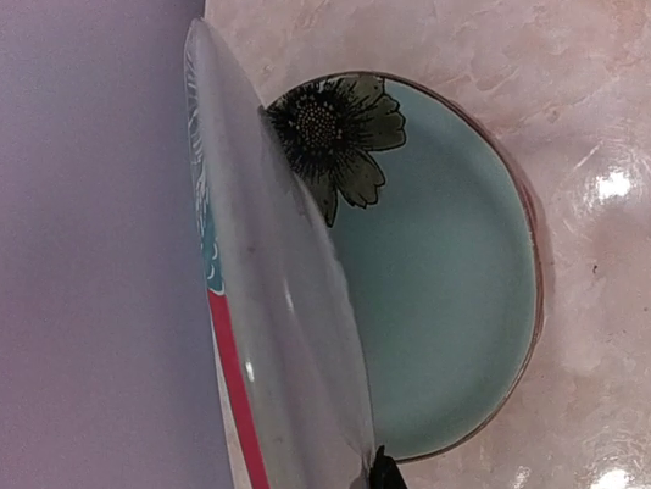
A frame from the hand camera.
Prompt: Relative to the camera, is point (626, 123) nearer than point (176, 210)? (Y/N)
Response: Y

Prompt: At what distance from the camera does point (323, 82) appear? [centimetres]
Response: 20.2 cm

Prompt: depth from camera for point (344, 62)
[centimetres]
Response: 23.9 cm

